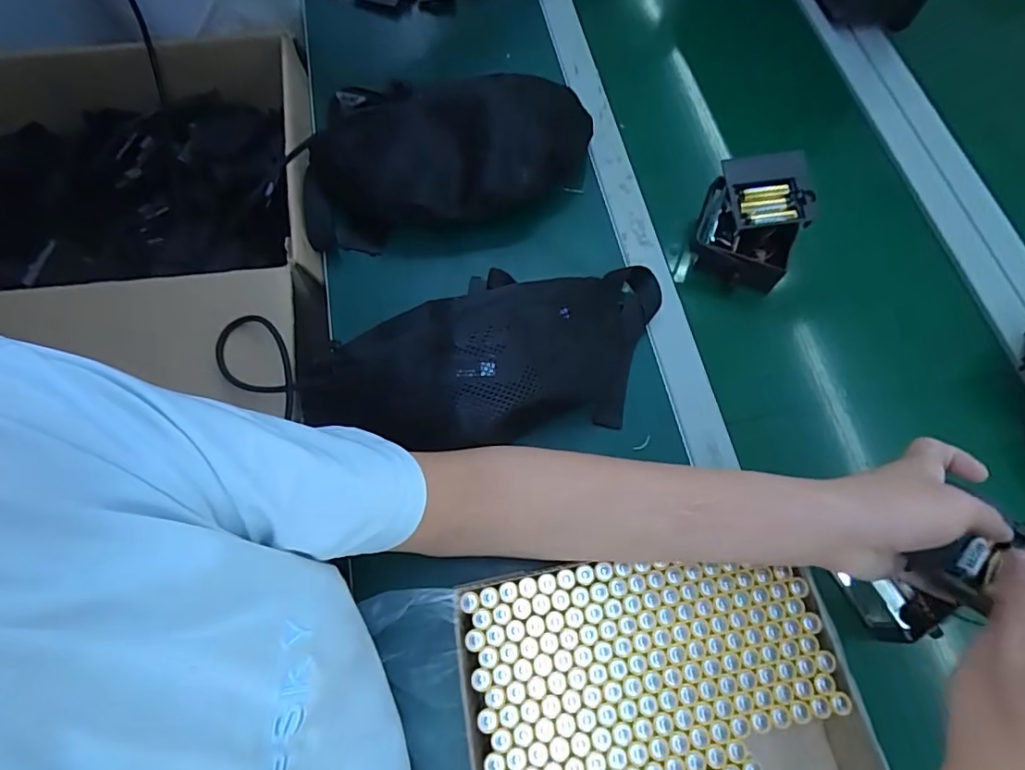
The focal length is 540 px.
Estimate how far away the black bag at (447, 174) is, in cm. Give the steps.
Endpoints: (305, 176), (588, 147)
True size ~ 28.6 cm
Size in pixels = sqrt((588 - 305)**2 + (176 - 147)**2) = 284 px
Distance from the camera = focal length * true size / size in pixels = 540 * 28.6 / 284 = 54.4 cm
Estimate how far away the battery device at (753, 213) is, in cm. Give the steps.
Endpoints: (799, 150), (751, 288)
True size ~ 14.6 cm
Size in pixels = sqrt((799 - 751)**2 + (288 - 150)**2) = 146 px
Distance from the camera = focal length * true size / size in pixels = 540 * 14.6 / 146 = 54.0 cm
